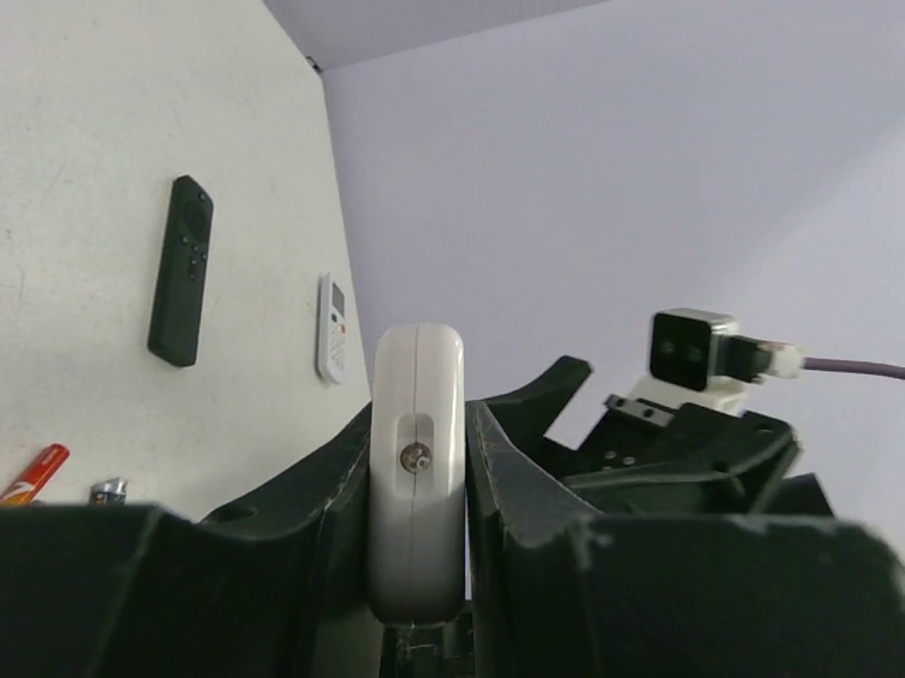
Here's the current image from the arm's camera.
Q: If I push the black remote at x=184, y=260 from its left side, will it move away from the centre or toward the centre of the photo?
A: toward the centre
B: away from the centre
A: A
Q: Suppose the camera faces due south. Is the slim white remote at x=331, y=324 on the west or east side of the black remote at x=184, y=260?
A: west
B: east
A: A
